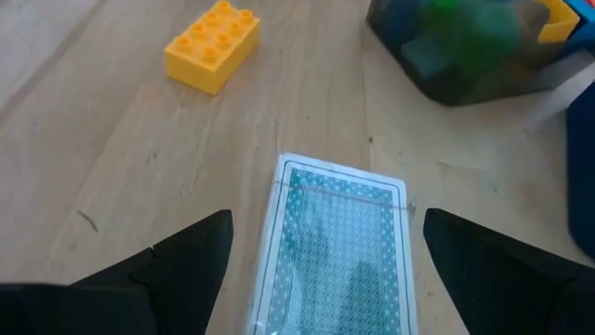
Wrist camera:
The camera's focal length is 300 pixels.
[request] If I want to set a napkin beside the card pack on the side away from the yellow brick @ (213, 46), which side of the card pack is that in the image, right or left?
A. right
B. left
[reply] A.
[request] If a tracker's offset is estimated x minus true x (rightward positive), and it put the estimate on the card pack when the truth was the yellow brick @ (213, 46), is the offset negative or positive?
A. negative
B. positive
[reply] B.
[request] After a quarter turn clockwise of the image, which of the card pack or the yellow brick @ (213, 46) lies closer to the left edge?
A. the card pack
B. the yellow brick
[reply] A.
